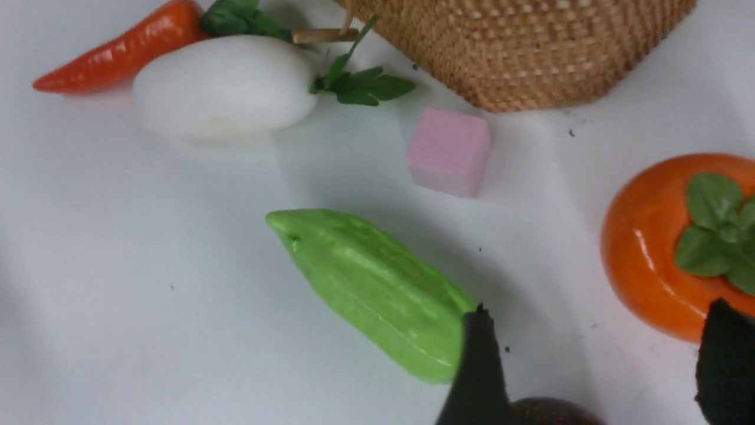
The way the radish must go, vertically in the frame, to land at the gourd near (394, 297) is down.
Moving the radish over to the gourd requires a horizontal shift in the frame to the right.
Which way the radish moves to reach the basket near (525, 55), left or right in the image: right.
The gourd is the target; the vertical direction the basket near (525, 55) needs to travel in the image is down.
